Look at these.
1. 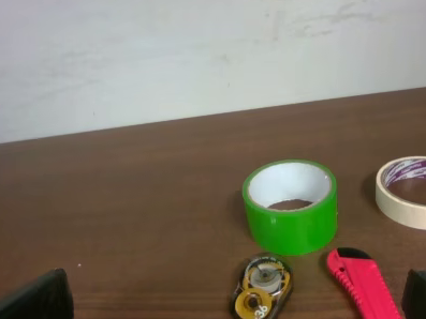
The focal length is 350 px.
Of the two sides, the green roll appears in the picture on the right.
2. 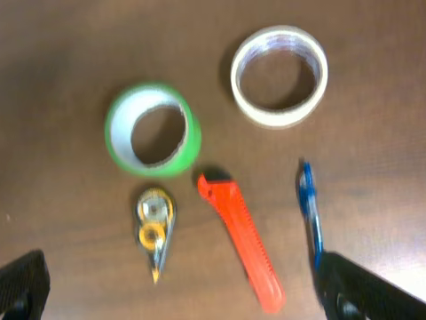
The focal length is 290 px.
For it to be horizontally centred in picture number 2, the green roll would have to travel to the right.
